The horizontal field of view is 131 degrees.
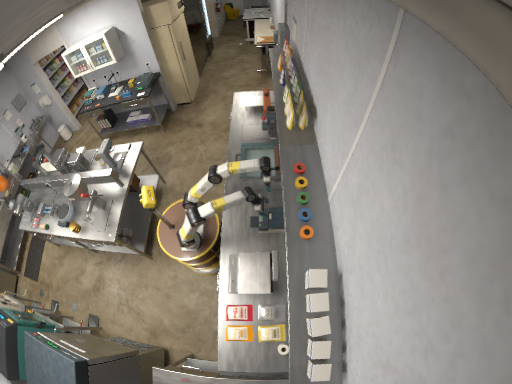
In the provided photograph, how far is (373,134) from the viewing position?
63.8cm

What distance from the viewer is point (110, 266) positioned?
2552 mm

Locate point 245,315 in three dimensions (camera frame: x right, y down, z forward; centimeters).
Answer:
(-7.7, 90.7, 147.1)

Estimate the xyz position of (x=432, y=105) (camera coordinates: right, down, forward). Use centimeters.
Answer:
(36.6, -17.9, 33.8)

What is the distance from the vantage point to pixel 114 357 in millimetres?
1145

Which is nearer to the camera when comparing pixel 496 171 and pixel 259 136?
pixel 496 171

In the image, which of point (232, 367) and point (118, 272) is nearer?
point (232, 367)

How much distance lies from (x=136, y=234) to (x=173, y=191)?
33.22 inches

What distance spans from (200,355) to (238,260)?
1.497 metres

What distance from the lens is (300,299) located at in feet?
3.186

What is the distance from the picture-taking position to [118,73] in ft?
10.028

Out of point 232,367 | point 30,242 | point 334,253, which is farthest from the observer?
point 30,242

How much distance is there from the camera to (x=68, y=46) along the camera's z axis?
90.48 inches

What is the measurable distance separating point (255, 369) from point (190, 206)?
1351mm

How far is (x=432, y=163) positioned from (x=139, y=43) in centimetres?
390.0

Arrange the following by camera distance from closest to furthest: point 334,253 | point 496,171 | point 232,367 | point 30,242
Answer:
point 496,171, point 334,253, point 232,367, point 30,242

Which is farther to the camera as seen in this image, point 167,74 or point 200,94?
point 200,94

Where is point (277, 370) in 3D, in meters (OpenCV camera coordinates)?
(0.156, 1.291, 1.253)

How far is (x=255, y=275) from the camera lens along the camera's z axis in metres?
1.527

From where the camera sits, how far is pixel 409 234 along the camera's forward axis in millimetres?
456

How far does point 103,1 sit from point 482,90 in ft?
13.211

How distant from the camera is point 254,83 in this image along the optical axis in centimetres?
425.3

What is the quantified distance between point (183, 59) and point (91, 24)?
177.8 cm
